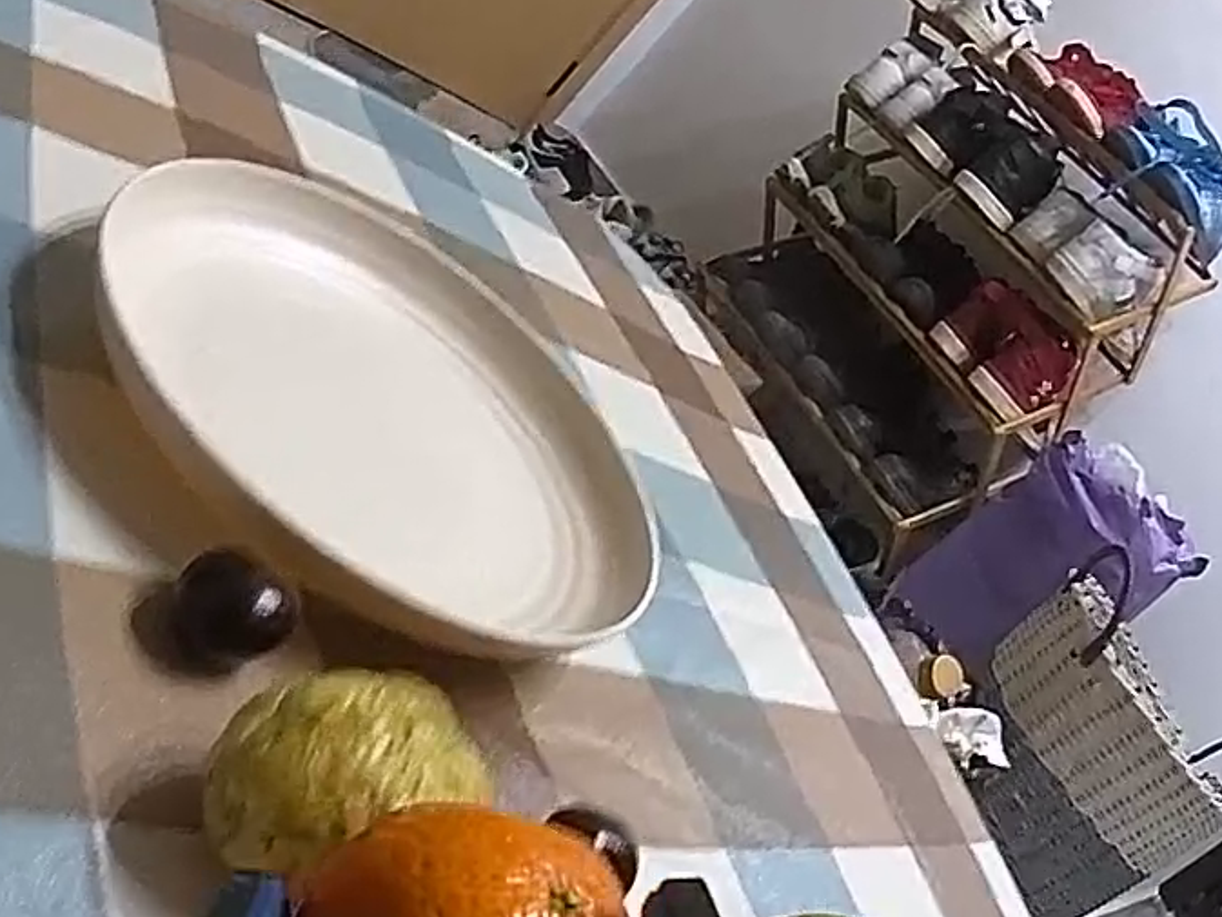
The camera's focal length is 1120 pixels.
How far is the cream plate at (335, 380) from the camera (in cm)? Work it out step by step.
Physical size ≈ 19.3 cm
Edges: (130, 183), (603, 636)
Size in the image = √((603 − 130)² + (636 − 183)²) = 655 px
Depth = focal length × physical size ÷ size in the image = 1120 × 19.3 ÷ 655 = 33.0 cm
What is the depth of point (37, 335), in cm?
26.9
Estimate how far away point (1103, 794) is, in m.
1.09
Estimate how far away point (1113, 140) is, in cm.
137.8
